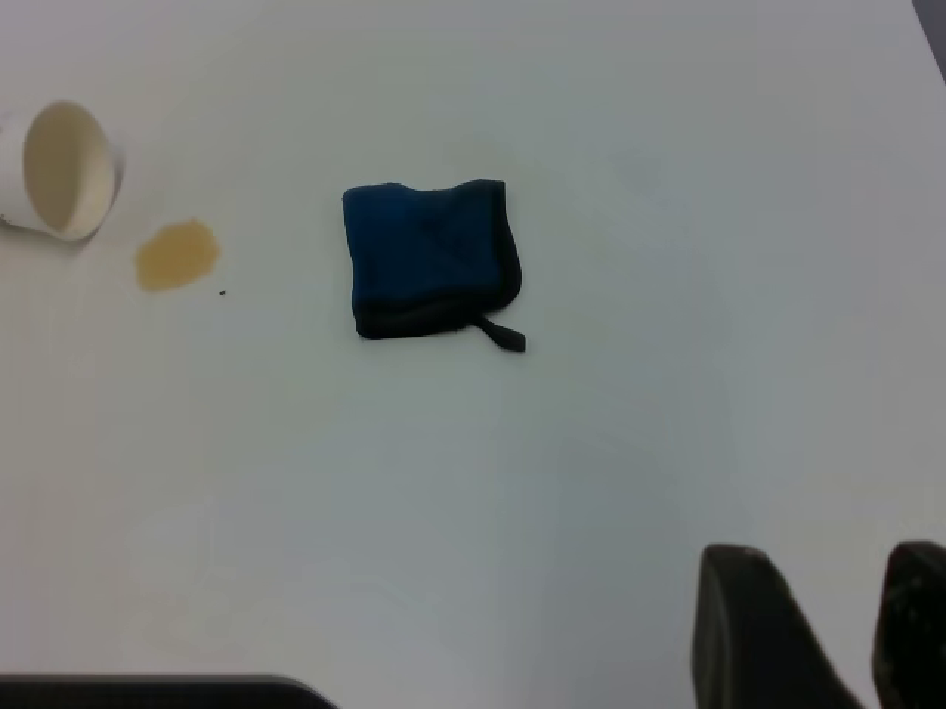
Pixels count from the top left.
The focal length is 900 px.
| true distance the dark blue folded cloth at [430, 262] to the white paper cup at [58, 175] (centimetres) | 25.8 |
